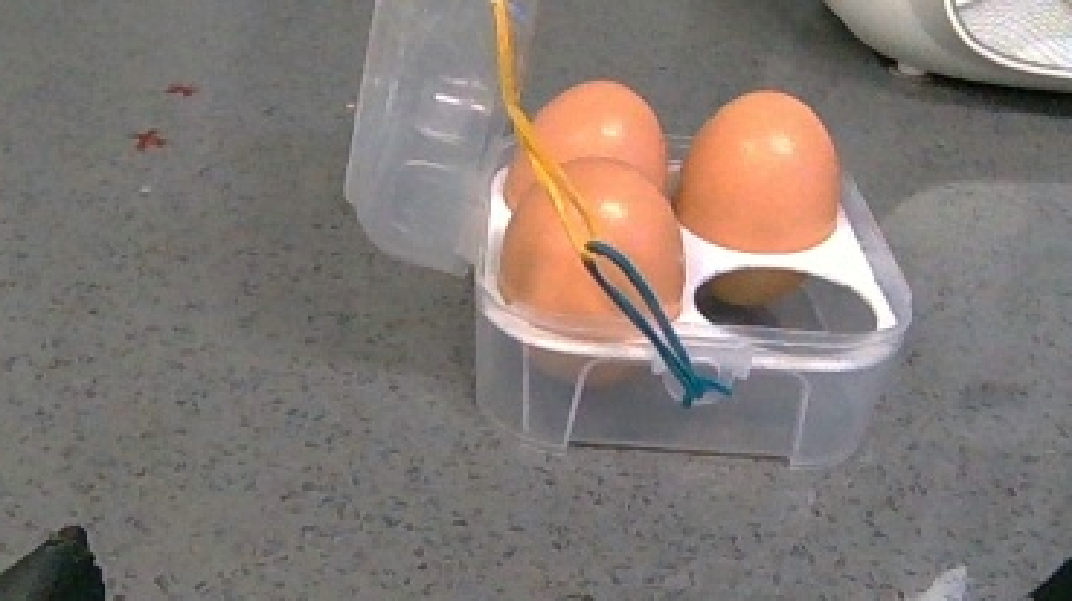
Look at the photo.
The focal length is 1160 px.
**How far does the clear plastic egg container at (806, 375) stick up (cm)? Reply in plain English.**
It stands 3.6 centimeters high.

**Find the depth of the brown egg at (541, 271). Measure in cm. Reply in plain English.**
Roughly 25.7 centimeters.

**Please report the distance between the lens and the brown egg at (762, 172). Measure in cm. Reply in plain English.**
Estimated at 29.0 centimeters.

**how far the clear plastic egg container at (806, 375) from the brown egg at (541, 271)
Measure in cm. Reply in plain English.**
That's roughly 6.2 centimeters.

